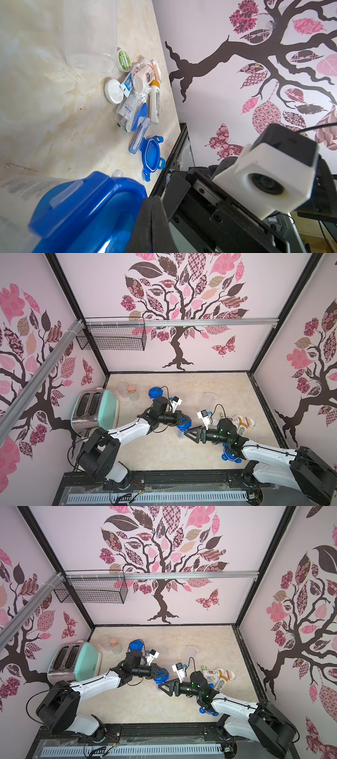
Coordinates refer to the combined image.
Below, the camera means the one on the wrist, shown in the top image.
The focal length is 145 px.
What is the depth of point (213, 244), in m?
0.155
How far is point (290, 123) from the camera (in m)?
0.551
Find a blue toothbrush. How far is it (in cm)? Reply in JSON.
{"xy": [139, 135], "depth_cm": 34.4}
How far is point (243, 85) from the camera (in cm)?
56.6
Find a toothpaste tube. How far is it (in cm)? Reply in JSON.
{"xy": [127, 84], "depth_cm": 31.3}
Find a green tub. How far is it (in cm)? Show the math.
Pixel: (123, 60)
Opposite edges: (122, 72), (126, 50)
Span in pixels = √((126 − 122)² + (72 − 50)²) = 22 px
Actual span ≈ 5.1 cm
Depth = focal length × actual span ÷ span in pixels = 145 × 5.1 ÷ 22 = 33.6 cm
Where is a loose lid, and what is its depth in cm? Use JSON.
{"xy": [151, 154], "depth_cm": 40.2}
